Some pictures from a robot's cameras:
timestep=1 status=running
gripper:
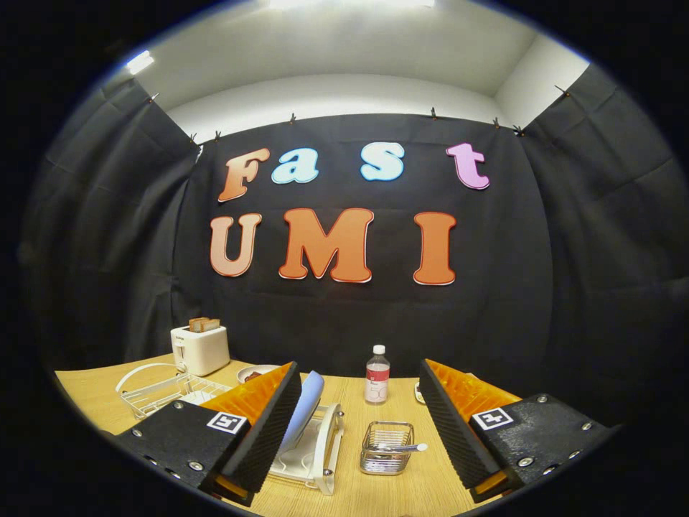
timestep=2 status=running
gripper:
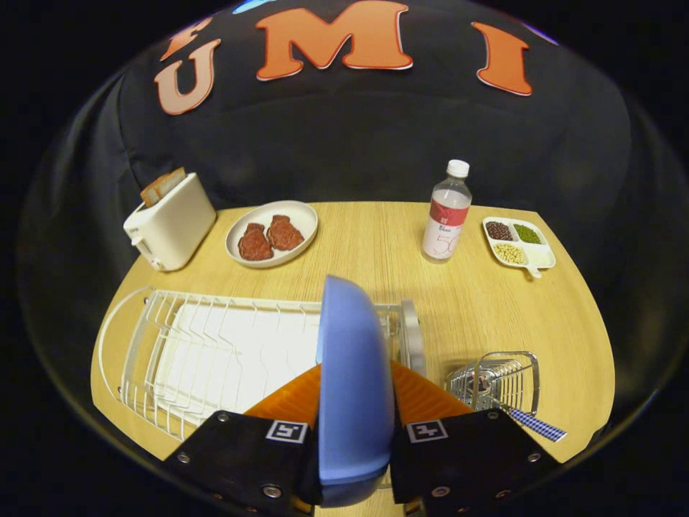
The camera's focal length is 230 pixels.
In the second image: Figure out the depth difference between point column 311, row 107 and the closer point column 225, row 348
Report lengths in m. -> 0.124
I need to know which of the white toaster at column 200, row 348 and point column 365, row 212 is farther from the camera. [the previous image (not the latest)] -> point column 365, row 212
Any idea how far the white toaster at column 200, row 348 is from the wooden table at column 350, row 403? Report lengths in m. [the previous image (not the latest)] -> 0.447
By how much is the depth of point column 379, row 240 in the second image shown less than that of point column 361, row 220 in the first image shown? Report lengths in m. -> 0.388
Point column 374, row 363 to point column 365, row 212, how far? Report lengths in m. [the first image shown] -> 0.570
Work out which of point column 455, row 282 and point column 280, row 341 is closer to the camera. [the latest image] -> point column 280, row 341
